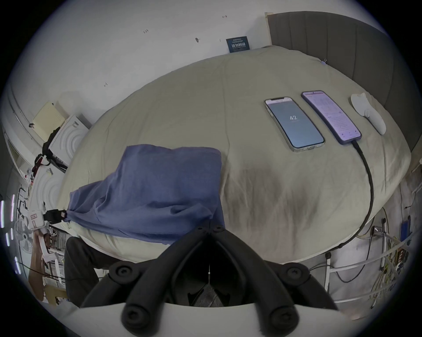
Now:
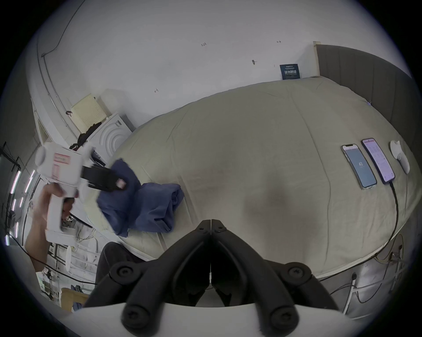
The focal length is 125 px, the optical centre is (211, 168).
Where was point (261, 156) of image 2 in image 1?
[161, 130]
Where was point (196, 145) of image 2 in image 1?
[120, 132]
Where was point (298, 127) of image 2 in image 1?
[211, 92]
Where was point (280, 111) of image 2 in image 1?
[201, 81]
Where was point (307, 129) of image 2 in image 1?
[222, 91]
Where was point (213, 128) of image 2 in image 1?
[137, 113]
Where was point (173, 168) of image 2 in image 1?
[101, 158]
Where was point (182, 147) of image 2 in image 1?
[111, 136]
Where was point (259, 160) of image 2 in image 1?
[157, 135]
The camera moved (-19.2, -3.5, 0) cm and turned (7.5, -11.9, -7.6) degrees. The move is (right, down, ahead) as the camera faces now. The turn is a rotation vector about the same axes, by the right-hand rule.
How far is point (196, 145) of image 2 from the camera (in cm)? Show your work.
Same point in image 1: (120, 132)
Lens distortion: too large to triangulate
Depth ≈ 47.7 cm
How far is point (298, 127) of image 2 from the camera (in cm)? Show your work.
Same point in image 1: (211, 92)
Lens distortion: too large to triangulate
Depth ≈ 33.5 cm
